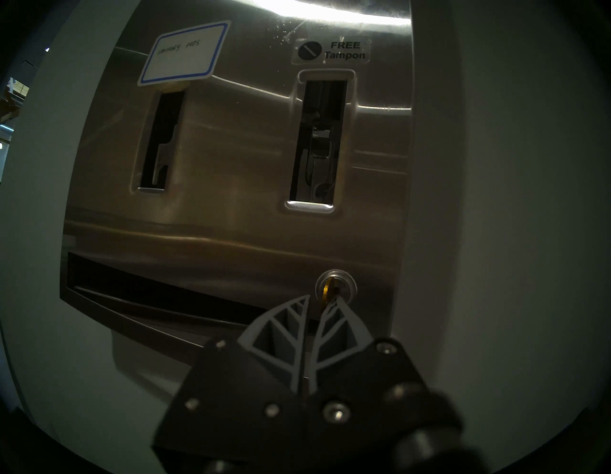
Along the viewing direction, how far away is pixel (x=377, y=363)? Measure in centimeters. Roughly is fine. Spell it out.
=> seven centimetres
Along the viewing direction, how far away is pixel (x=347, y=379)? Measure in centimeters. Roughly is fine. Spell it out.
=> six centimetres
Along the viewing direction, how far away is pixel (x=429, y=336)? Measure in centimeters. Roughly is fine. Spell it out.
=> twenty-five centimetres
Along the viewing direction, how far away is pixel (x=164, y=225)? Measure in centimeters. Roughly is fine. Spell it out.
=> seventeen centimetres
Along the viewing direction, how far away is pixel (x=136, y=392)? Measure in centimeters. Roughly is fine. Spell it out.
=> twenty-four centimetres
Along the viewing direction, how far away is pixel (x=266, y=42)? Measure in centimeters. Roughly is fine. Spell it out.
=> sixteen centimetres
